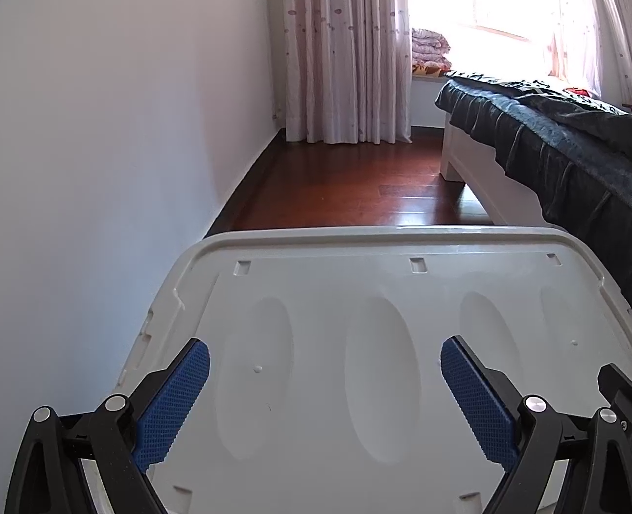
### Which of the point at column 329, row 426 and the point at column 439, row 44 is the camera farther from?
Checking the point at column 329, row 426 against the point at column 439, row 44, the farther from the camera turns out to be the point at column 439, row 44.

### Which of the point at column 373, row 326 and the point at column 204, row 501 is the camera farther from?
Checking the point at column 373, row 326 against the point at column 204, row 501, the farther from the camera turns out to be the point at column 373, row 326.

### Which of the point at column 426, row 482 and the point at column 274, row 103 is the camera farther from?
Checking the point at column 426, row 482 against the point at column 274, row 103, the farther from the camera turns out to be the point at column 274, row 103.

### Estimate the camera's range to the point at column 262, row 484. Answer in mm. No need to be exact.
In this image, the depth of the point at column 262, row 484 is roughly 180 millimetres.

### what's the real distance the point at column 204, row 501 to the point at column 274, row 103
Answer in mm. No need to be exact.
Measured point to point, the point at column 204, row 501 and the point at column 274, row 103 are 1976 millimetres apart.

